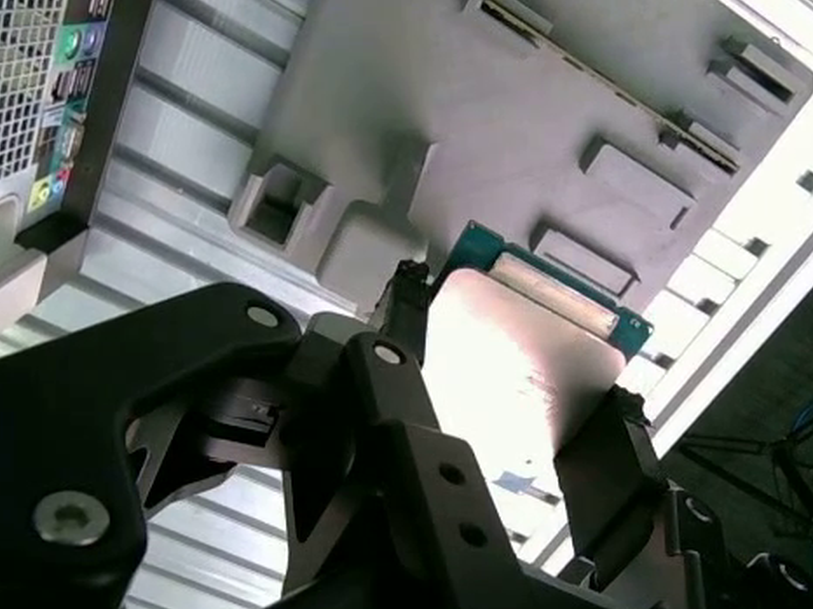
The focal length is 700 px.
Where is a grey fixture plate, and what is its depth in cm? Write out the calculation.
Position in the image: (393, 70)
Edges: (255, 150), (768, 150)
Size in the image = 768 − 255 = 513 px
Real size ≈ 24.9 cm
Depth = focal length × real size / size in the image = 700 × 24.9 / 513 = 34.0 cm
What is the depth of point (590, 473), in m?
0.143
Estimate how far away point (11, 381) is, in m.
0.072
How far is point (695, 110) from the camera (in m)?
0.323
